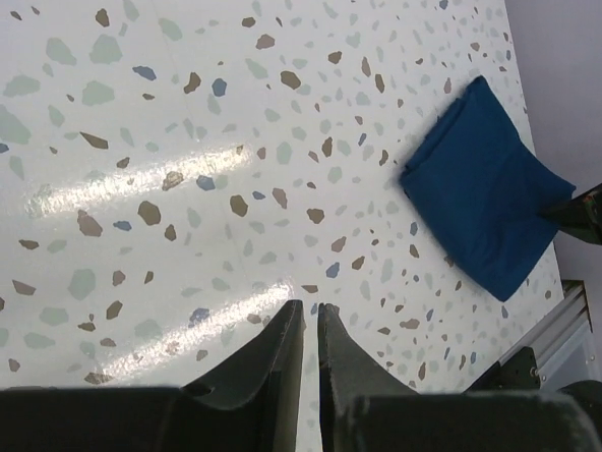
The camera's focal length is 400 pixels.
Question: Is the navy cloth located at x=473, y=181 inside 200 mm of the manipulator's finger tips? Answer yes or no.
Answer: no

